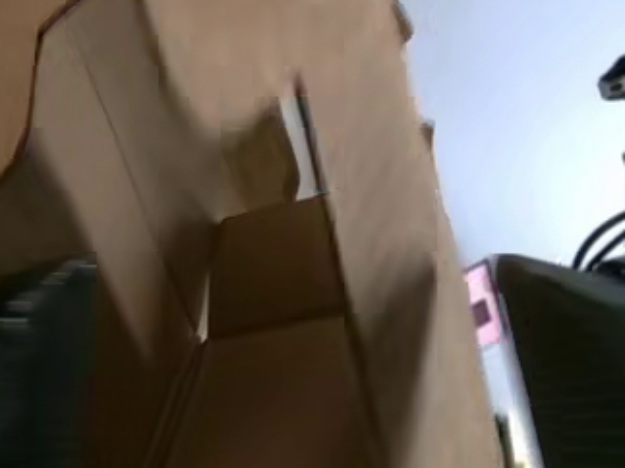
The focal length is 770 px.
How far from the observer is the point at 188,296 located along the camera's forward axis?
17.8 cm

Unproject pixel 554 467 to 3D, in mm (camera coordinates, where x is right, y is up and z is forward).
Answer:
(26, -25, 85)

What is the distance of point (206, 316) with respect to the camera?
18.7cm

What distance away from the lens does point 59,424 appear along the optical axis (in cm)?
7.6

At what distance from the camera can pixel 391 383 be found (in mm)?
89

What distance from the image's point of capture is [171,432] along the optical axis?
0.126m

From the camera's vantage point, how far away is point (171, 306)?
165mm

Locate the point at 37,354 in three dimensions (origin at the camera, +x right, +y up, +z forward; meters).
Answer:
(-0.026, -0.011, 0.070)

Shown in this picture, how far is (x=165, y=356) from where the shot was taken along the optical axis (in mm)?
149

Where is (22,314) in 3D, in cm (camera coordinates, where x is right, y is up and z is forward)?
(-2.8, -0.8, 7.3)

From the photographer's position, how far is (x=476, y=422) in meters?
0.123

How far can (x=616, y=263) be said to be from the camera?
0.430 metres
